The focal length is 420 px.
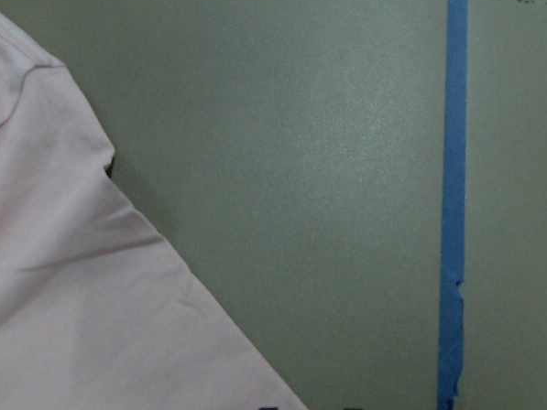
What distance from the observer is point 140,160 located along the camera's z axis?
18.5 cm

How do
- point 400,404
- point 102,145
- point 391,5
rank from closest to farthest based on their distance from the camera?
point 400,404 < point 102,145 < point 391,5

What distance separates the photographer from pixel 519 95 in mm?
200

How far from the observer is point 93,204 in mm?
179

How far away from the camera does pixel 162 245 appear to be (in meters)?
0.18

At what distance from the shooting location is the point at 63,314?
16.7cm

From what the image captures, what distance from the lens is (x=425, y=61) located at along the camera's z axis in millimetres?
204

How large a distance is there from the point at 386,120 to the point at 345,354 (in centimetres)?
10.5

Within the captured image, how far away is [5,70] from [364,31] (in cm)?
17.0

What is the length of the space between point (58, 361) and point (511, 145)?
0.21 m

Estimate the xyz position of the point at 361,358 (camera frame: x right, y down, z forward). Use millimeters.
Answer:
(34, 60, 166)

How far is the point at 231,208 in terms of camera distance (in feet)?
0.59

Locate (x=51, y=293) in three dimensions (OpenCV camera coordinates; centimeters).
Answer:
(-8.8, 3.5, 16.9)

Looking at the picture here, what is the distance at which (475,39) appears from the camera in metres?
0.21

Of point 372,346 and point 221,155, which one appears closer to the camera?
point 372,346

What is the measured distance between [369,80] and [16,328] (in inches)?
7.26

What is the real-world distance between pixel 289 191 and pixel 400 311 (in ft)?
0.22

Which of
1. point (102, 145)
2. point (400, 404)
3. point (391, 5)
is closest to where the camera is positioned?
point (400, 404)

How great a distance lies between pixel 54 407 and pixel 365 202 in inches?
5.75

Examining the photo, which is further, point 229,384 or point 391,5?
point 391,5

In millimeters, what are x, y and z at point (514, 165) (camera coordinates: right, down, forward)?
(109, -18, 190)

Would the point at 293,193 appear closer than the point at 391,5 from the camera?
Yes

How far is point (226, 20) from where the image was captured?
0.676 ft
